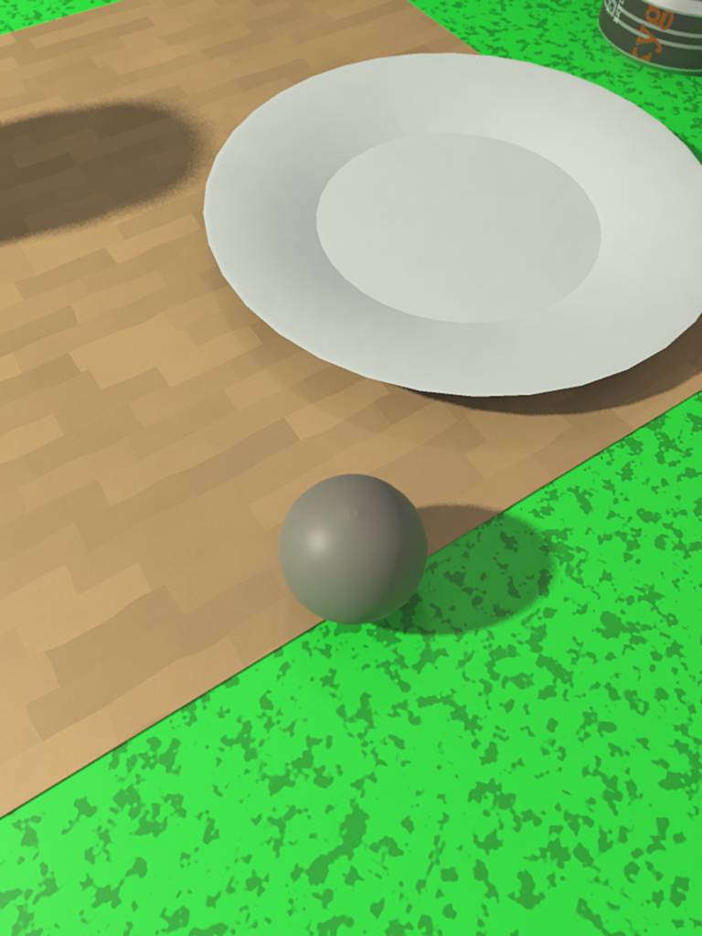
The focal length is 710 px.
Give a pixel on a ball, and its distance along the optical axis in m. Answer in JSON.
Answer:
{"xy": [353, 549], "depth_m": 0.183}

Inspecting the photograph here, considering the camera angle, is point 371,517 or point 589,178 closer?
point 371,517

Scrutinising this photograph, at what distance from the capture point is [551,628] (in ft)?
0.708

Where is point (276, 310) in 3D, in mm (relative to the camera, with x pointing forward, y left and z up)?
(261, 27, 58)

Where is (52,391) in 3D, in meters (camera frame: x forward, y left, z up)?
(0.261, 0.109, 0.028)

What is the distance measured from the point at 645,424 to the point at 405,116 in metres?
0.191

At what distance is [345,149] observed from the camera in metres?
0.329

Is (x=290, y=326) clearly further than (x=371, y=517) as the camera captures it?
Yes

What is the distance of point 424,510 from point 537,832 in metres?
0.098

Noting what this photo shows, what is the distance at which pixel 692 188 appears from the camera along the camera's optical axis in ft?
0.985

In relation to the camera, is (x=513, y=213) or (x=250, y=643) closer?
(x=250, y=643)

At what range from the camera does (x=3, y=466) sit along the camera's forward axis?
0.244 m

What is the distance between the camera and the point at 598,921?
6.94 inches

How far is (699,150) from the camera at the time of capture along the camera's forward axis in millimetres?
341

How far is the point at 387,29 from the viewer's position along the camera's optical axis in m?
0.396

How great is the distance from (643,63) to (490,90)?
0.098 meters

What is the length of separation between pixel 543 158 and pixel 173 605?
0.259 m

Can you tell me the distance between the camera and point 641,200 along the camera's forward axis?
304mm
